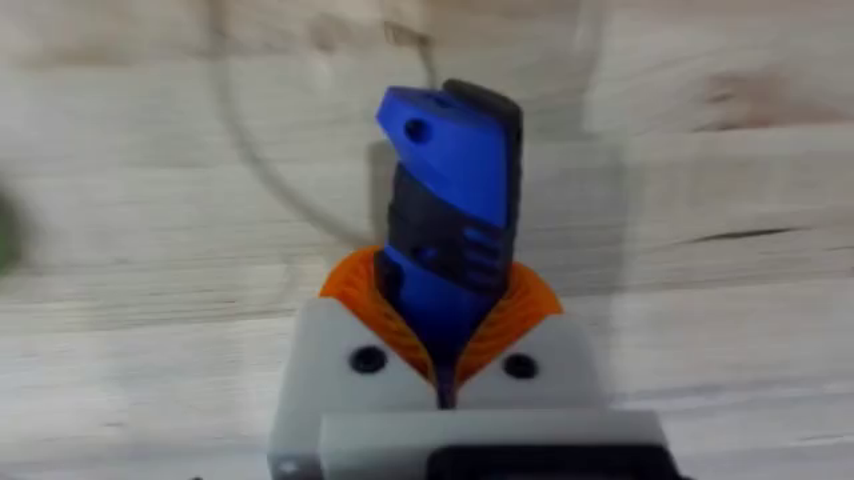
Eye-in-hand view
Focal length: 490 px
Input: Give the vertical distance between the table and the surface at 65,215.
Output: 0.0 cm
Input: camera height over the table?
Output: 21.9 cm
